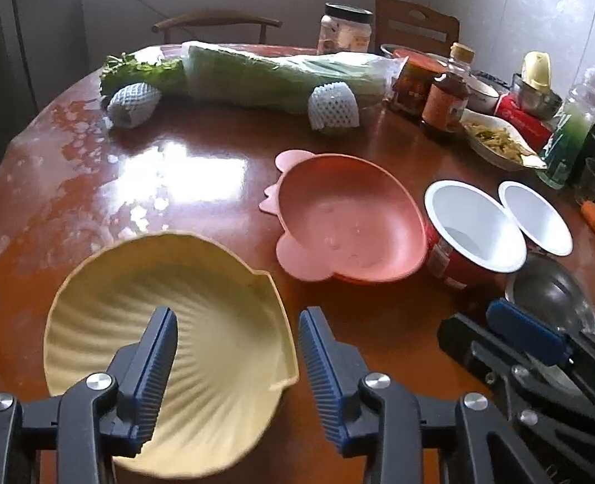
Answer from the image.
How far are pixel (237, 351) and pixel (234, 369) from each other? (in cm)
1.1 centimetres
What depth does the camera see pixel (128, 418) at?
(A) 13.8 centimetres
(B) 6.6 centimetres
(B) 6.6 centimetres
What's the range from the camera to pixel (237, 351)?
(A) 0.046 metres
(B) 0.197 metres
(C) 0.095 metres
(B) 0.197 metres
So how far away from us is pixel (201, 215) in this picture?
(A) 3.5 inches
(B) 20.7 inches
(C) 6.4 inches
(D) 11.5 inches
(D) 11.5 inches
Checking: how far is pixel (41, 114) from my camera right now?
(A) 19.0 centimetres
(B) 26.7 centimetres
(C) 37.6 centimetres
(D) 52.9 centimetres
(C) 37.6 centimetres
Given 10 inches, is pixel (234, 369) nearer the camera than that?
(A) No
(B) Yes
(B) Yes
